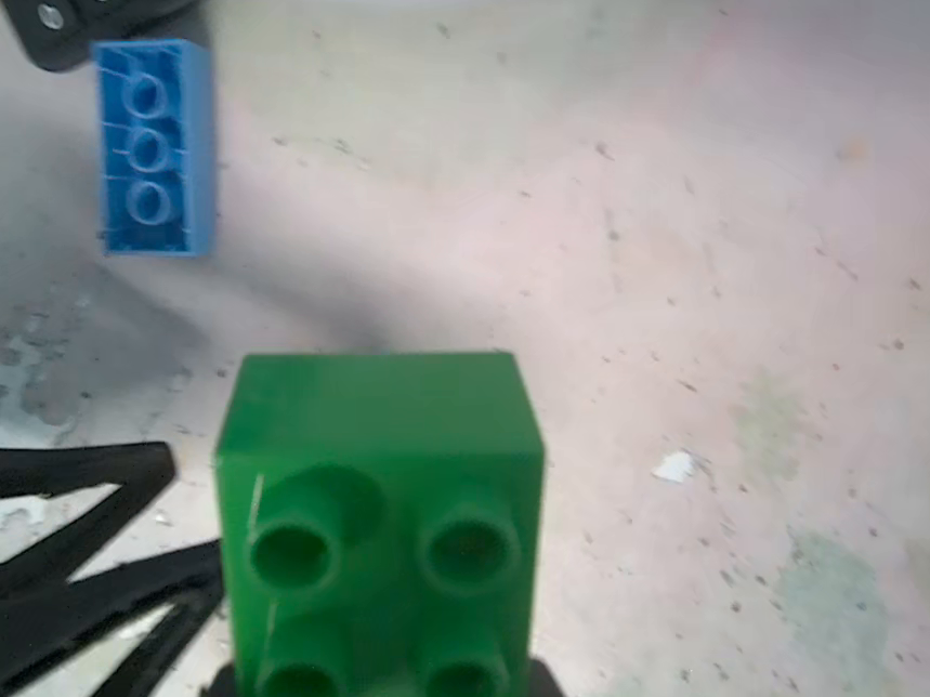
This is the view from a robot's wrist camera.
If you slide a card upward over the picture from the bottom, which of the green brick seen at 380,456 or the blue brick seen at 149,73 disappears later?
the blue brick
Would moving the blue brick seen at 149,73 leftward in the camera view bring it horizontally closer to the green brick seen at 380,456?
no
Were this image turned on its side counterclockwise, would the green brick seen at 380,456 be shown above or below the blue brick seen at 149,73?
above
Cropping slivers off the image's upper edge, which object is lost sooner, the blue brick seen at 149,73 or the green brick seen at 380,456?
the blue brick
